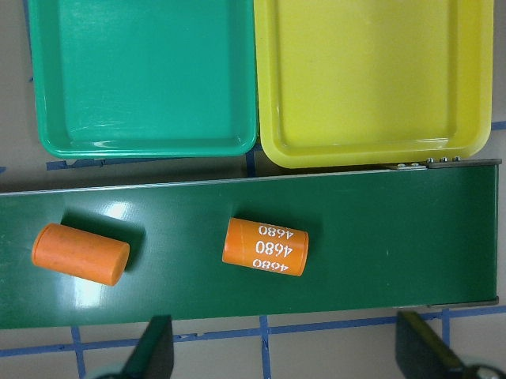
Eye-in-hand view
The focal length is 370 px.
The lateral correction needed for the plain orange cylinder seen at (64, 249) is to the left.
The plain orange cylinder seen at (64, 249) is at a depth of 14.7 inches.
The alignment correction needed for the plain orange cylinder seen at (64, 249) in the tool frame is 8.1 inches to the left and 1.0 inches down.
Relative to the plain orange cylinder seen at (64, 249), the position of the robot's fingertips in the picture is lower.
